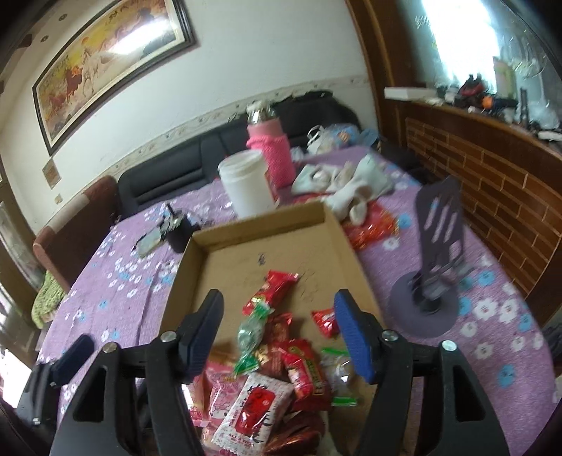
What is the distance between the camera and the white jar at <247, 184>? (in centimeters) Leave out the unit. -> 34.5
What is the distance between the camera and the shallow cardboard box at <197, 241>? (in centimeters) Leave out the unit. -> 31.9
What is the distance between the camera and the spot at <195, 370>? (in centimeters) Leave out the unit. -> 6.9
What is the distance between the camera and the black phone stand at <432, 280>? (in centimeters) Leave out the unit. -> 13.8
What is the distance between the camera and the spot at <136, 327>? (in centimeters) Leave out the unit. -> 24.8
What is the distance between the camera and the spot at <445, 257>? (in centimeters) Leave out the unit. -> 13.5
